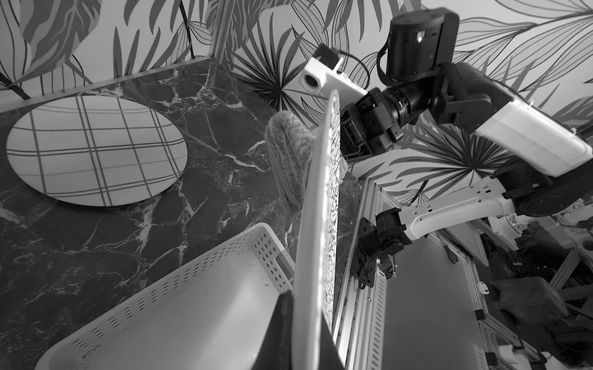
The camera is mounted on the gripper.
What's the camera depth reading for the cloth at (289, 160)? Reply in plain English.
Approximately 25.9 cm.
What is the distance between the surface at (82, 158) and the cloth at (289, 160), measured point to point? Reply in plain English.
Estimated: 39.1 cm.
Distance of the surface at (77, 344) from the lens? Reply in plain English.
I'd estimate 23.0 cm.
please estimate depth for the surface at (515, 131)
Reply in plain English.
Around 28.9 cm.
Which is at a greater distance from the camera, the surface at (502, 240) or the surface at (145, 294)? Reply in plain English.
I think the surface at (502, 240).
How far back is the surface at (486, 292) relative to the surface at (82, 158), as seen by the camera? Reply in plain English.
Looks like 41.7 cm.
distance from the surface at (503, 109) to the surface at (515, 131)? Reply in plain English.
About 4.9 cm apart.
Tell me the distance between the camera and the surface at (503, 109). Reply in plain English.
26.8 cm, roughly.
